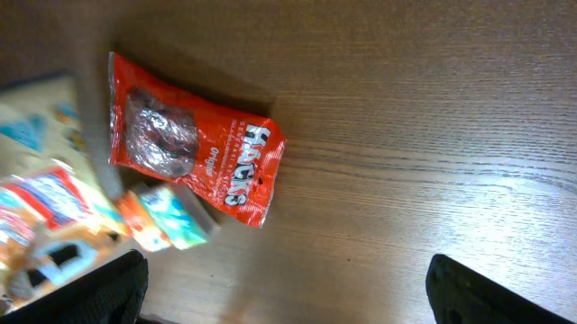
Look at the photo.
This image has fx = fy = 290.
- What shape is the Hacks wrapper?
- It is roughly rectangular.
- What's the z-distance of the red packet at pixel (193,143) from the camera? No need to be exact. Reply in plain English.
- It's 24 cm away.
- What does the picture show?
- A wooden surface with a red Hacks candy wrapper and other colourful packets at the left, seen between two dark gripper tips.
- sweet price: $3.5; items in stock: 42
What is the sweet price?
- $3.5
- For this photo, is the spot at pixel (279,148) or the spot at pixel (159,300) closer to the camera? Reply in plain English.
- The closer one is the spot at pixel (279,148).
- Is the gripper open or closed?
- It is open.
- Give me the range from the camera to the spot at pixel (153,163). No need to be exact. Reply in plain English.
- 26 cm or so.
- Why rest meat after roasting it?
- Resting helps the meat keep its juices when it is cut.
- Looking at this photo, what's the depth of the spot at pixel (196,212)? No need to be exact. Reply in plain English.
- It's about 31 cm away.
